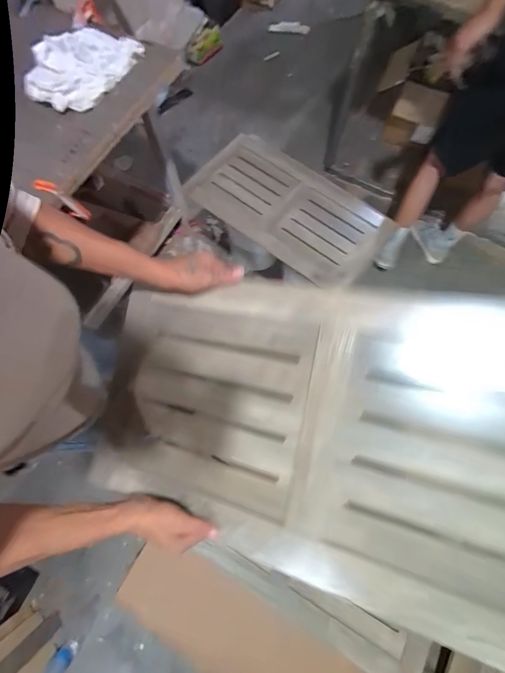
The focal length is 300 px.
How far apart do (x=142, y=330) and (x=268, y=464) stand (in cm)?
32.0

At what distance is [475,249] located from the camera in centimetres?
136.9

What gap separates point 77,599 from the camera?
114.6 cm

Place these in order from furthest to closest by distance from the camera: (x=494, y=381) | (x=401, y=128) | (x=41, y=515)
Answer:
1. (x=401, y=128)
2. (x=41, y=515)
3. (x=494, y=381)

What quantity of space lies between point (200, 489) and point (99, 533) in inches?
5.50

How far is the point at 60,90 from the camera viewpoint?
31.08 inches

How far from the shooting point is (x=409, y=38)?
189.9 cm

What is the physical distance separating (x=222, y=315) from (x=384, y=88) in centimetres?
186.5

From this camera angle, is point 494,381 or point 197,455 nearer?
point 494,381

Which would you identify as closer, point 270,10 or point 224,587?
point 224,587

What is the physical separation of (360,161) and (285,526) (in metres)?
2.053

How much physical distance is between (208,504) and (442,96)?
1912 millimetres

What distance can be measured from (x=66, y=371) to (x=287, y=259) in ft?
2.835

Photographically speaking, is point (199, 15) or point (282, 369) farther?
point (199, 15)

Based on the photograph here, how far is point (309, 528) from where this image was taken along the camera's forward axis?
1.279ft

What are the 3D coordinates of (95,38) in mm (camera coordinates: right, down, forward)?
(-440, -832, 830)

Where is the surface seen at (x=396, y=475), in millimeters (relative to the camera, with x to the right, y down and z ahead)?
(186, 180, 386)

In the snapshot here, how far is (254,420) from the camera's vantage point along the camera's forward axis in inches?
17.52

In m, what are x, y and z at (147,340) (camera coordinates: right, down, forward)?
(-0.191, 0.008, 0.538)

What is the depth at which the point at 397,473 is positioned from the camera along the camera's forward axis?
38.6cm

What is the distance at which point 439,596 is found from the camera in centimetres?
34.2

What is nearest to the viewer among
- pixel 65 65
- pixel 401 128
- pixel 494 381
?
pixel 494 381

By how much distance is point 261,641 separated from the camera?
40.48 inches
